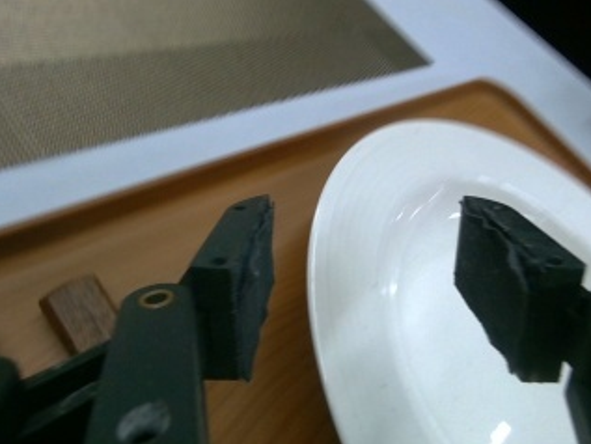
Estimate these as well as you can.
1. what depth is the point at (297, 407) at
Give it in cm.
13.6 centimeters
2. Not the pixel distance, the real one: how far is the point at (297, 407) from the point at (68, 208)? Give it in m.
0.100 meters
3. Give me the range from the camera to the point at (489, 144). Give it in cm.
22.3 centimeters
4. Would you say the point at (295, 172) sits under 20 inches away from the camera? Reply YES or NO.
YES
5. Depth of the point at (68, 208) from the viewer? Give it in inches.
5.3 inches
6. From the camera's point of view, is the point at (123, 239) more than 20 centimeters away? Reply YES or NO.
NO
